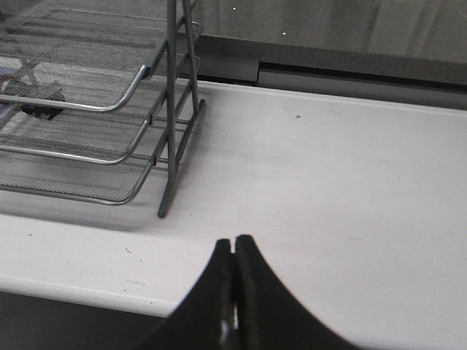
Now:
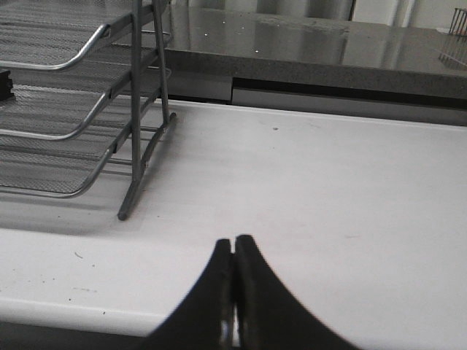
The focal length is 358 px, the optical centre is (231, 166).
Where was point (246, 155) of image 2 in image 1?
[268, 148]
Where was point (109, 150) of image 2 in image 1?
[150, 163]
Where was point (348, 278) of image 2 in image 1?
[347, 279]
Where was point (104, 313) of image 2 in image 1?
[152, 302]
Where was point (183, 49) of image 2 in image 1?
[212, 34]
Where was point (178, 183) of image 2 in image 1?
[207, 179]
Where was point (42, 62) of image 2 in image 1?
[95, 102]
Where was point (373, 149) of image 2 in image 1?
[390, 141]
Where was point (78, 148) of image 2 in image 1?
[119, 142]
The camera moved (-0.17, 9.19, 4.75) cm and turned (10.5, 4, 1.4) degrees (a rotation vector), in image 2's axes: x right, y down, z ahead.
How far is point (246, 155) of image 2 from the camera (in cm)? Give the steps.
Match in image 1: (268, 148)
Lens distortion: small
Without the rotation = (268, 148) rotated by (-10.5, -4, -1.4) degrees = (243, 213)
Shift in y = 213 - 155 = 58 px
Pixels from centre = 213 - 166 = 47 px
Depth = (focal length * move down - pixels from centre * move ahead) / shift = (358 * 9.19 - 47 * 4.75) / 58 = (3290.02 - 223.25) / 58 = 3066.77 / 58 = 52.9 cm
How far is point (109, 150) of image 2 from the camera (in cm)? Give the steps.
Match in image 1: (150, 163)
Lens distortion: small
Without the rotation = (150, 163) rotated by (-10.5, -4, -1.4) degrees = (122, 232)
Shift in y = 232 - 150 = 82 px
Pixels from centre = 232 - 166 = 66 px
Depth = (focal length * move down - pixels from centre * move ahead) / shift = (358 * 9.19 - 66 * 4.75) / 82 = (3290.02 - 313.5) / 82 = 2976.52 / 82 = 36.3 cm
